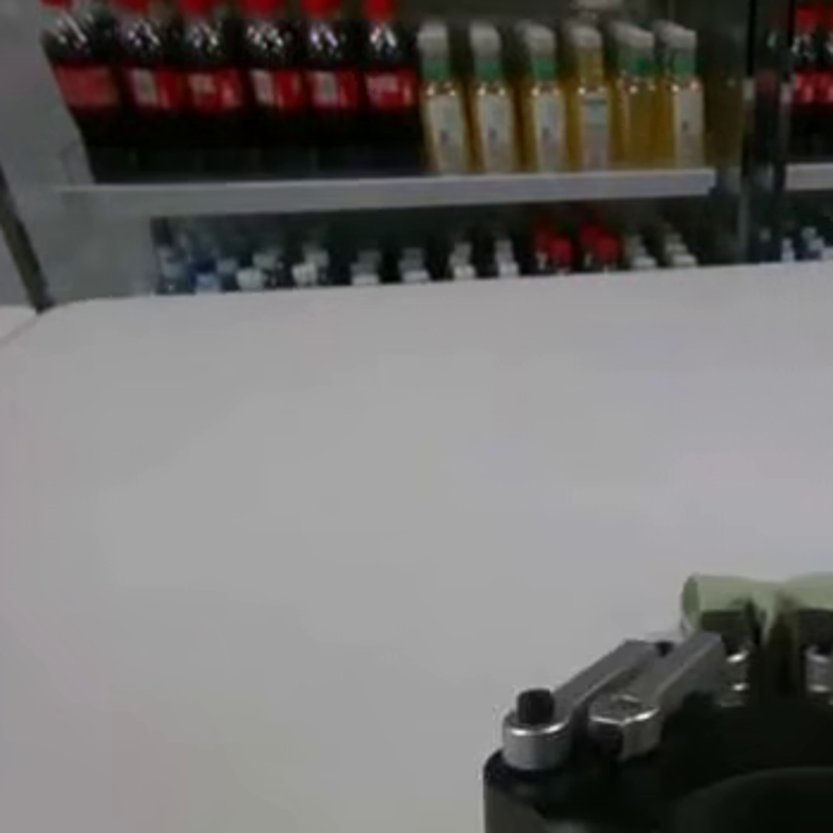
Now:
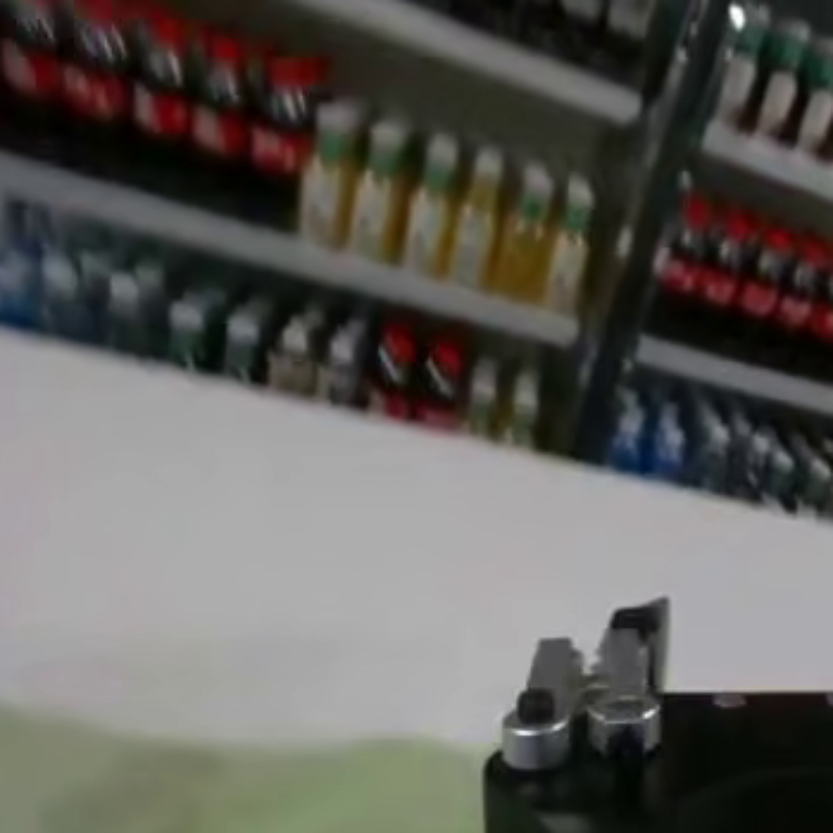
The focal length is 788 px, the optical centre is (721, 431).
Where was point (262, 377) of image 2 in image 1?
hidden
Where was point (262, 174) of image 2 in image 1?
[387, 118]
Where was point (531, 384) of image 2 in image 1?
[681, 244]
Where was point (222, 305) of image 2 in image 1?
[383, 264]
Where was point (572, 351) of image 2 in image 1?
[715, 200]
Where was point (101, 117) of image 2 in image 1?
[230, 113]
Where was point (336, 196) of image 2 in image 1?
[459, 116]
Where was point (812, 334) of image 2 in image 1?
out of view
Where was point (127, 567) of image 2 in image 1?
[698, 416]
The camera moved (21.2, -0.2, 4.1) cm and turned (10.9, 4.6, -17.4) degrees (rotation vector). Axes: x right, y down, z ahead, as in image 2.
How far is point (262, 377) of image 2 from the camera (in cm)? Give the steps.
In image 1: hidden, so can't triangulate
Estimated depth ≈ 121.7 cm
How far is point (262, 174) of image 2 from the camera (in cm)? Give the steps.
In image 1: (387, 118)
Lens distortion: small
Corrected for the turn = (387, 118) rotated by (-10.9, -4.6, 17.4) degrees = (420, 182)
Shift in x = 420 − 262 = 158 px
Pixels from centre = 420 − 721 = -301 px
Depth = (focal length × move right − pixels from centre × move ahead) ÷ shift = (788 × 21.2 − (-301) × 4.1) ÷ 158 = (16705.6 − (-1234.1)) ÷ 158 = 17939.7 ÷ 158 = 113.5 cm
